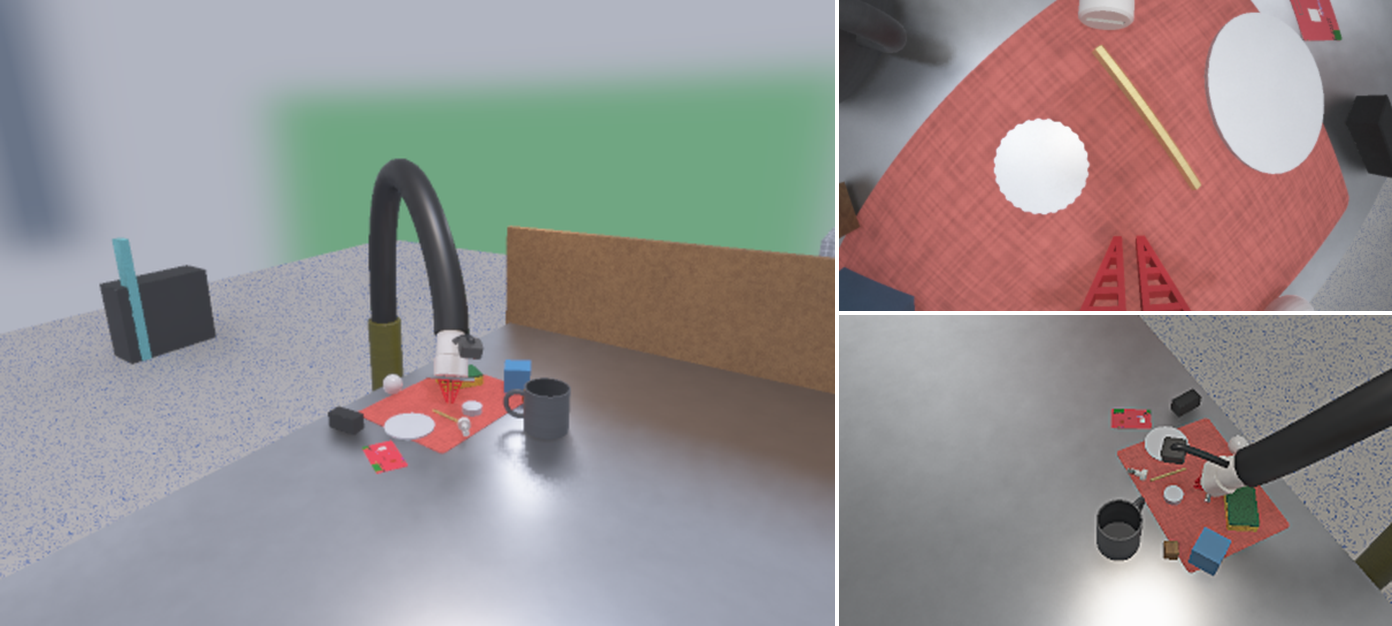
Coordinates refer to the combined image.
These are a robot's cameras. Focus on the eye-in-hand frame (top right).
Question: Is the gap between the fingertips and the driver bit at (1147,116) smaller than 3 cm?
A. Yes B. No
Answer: B.

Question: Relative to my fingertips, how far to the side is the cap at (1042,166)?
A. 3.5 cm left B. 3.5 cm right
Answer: A.

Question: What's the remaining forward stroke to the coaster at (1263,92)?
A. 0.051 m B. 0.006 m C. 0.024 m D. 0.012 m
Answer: A.

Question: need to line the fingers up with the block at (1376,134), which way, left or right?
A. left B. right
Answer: B.

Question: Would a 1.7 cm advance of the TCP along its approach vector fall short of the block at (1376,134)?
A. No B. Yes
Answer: B.

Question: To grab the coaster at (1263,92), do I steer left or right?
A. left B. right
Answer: B.

